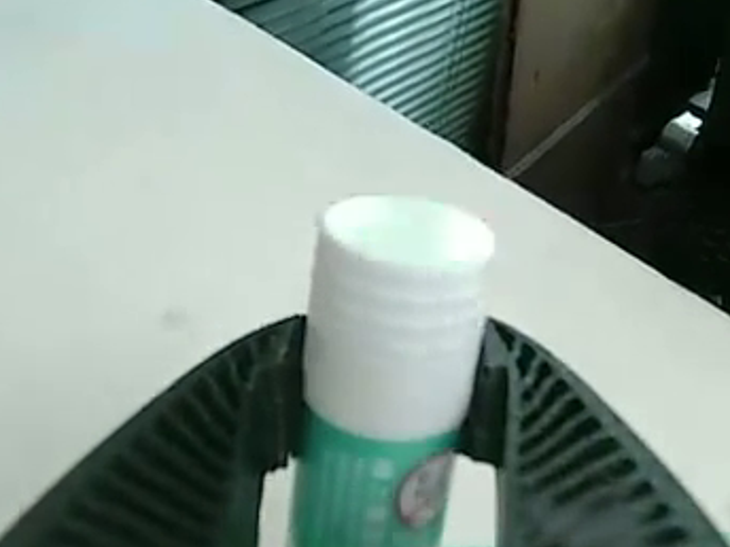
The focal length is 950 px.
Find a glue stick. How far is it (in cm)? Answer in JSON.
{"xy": [395, 304], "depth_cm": 11.8}
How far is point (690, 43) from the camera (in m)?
1.57
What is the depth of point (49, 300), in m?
0.44
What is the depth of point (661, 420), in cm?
43.8
